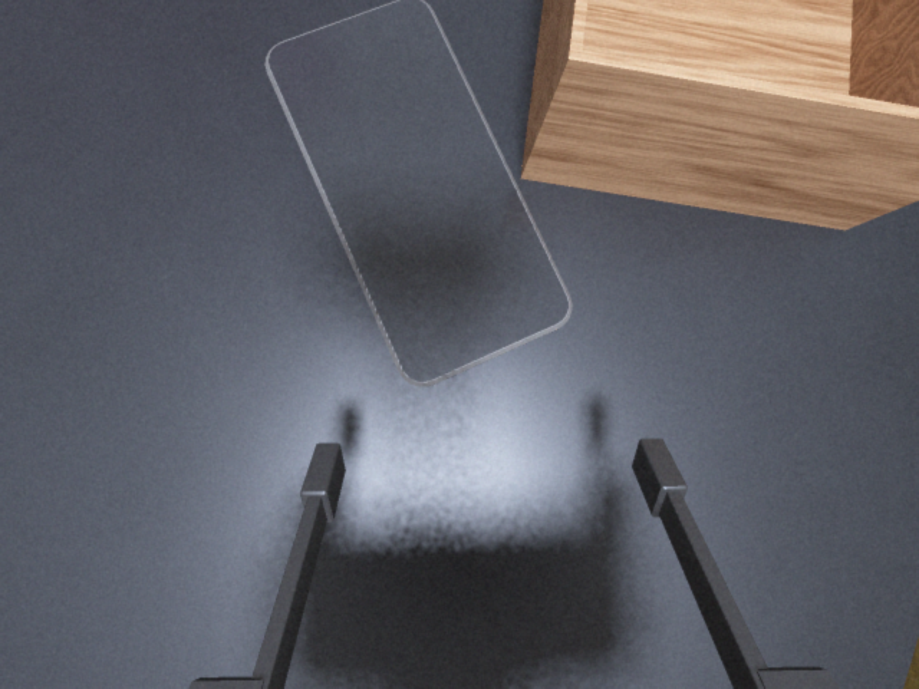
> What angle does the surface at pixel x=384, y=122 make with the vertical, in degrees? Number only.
90
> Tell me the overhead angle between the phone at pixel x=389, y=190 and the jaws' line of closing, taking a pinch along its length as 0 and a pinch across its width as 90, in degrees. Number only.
66
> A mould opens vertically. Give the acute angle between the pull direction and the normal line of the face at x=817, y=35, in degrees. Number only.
0
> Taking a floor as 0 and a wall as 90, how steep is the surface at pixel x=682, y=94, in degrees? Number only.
90
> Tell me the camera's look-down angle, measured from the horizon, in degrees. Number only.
83
